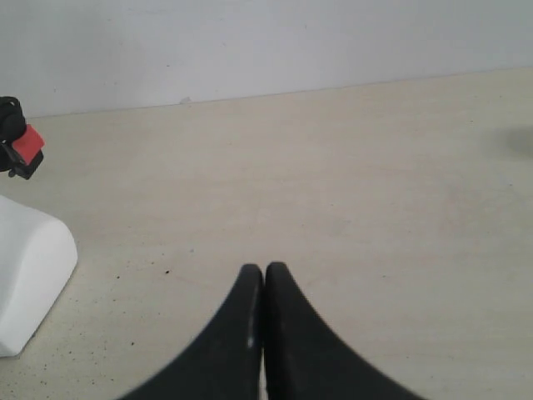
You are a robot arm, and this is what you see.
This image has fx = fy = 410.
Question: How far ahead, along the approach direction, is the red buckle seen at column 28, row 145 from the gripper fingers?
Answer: 0.211 meters or so.

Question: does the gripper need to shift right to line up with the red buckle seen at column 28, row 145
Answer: no

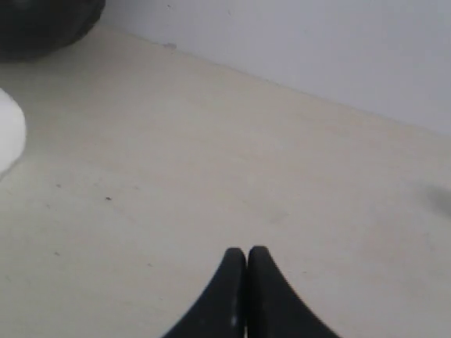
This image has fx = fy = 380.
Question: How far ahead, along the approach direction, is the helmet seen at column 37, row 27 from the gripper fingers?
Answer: 0.351 meters or so.

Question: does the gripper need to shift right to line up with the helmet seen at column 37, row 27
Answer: no

